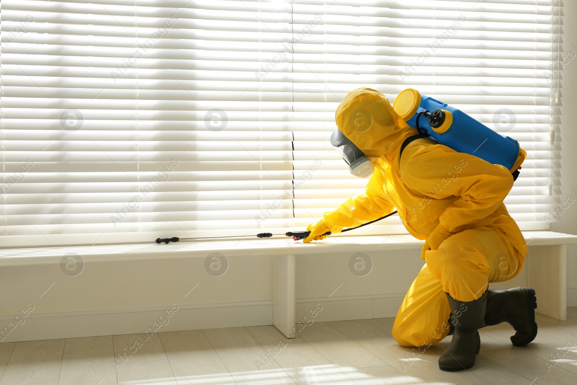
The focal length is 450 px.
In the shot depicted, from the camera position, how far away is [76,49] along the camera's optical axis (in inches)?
91.7

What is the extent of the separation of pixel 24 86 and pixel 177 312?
4.58 feet

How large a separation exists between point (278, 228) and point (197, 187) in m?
0.51

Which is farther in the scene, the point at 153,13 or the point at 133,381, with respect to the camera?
the point at 153,13

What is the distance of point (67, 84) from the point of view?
2.31m

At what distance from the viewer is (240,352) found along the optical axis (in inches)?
83.4

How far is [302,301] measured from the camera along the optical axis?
2570 millimetres

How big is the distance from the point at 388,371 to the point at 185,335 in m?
1.06

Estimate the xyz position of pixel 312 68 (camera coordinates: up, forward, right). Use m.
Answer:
(0.71, 2.56, 0.14)

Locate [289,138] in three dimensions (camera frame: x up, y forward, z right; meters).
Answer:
(0.31, 2.55, 0.01)

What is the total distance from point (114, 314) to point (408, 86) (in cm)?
209

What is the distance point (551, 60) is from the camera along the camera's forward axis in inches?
112

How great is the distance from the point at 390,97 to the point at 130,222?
1627mm

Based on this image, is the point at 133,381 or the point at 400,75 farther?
the point at 400,75

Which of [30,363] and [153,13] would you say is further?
[153,13]

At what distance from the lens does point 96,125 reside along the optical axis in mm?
2344

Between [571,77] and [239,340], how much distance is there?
8.52ft

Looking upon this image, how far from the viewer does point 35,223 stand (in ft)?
7.57

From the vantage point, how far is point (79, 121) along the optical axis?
2.33 meters

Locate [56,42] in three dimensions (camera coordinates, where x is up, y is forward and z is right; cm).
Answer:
(76, 229, -117)

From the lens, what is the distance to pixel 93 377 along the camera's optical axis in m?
1.85
